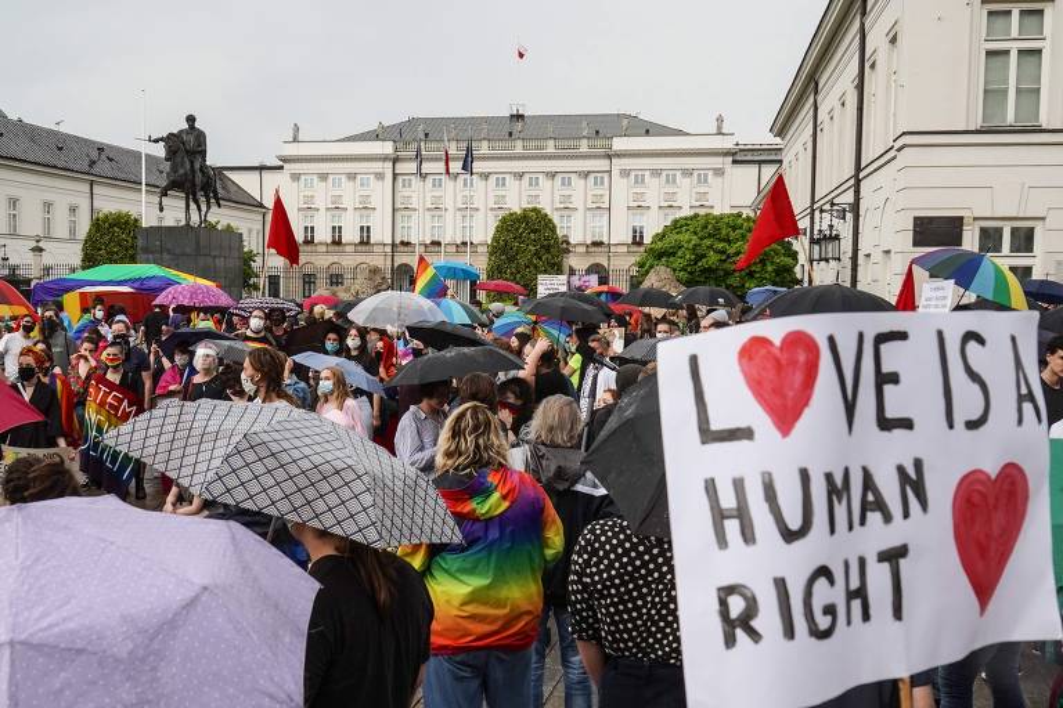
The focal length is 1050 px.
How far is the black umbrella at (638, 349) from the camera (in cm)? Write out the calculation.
Endpoints: (616, 356), (656, 356)
True size ≈ 34.9 cm
Size in the image = 656 - 616 = 40 px
Depth = focal length · true size / size in the image = 1050 · 34.9 / 40 = 916.1 cm
